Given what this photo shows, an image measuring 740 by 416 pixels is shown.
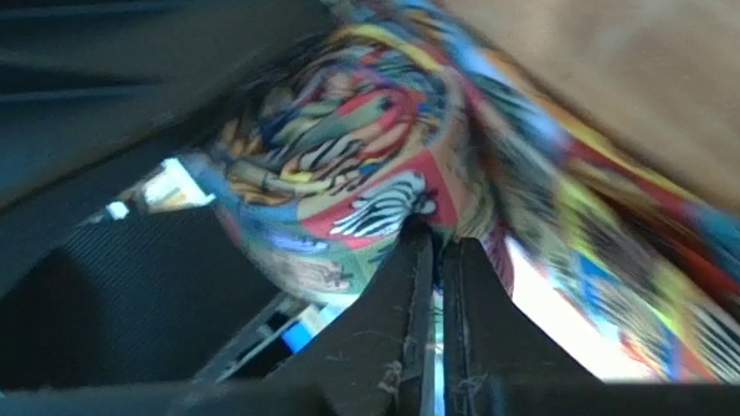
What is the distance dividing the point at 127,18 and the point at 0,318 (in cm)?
8.3

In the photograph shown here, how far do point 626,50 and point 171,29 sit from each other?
8.9cm

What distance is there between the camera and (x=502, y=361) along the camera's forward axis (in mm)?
85

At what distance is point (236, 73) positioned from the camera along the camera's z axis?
143mm

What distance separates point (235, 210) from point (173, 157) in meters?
0.014

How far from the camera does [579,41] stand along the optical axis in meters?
0.102

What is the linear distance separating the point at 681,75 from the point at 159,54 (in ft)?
0.313

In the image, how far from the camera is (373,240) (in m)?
0.135

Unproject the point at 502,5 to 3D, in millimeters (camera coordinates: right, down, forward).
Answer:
(19, -30, 114)

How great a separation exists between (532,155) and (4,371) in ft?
0.426

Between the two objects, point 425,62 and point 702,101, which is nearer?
point 702,101

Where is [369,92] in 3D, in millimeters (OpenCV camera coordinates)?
(0, -20, 140)

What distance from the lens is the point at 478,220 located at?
14.6 cm

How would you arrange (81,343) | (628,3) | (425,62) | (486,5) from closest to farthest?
(628,3) < (486,5) < (425,62) < (81,343)

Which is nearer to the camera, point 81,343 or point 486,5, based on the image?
point 486,5

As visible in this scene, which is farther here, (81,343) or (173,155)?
(81,343)

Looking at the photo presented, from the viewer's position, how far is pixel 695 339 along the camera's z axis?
13.2cm

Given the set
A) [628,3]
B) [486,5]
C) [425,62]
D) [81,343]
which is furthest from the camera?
[81,343]

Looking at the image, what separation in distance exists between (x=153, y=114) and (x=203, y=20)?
0.024 m

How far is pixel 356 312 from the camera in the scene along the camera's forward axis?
10.2 centimetres

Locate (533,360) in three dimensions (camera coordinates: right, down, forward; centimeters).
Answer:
(1.8, 1.6, 8.6)

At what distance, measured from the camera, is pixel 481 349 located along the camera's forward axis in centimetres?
8.9

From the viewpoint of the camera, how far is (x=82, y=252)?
0.218 m
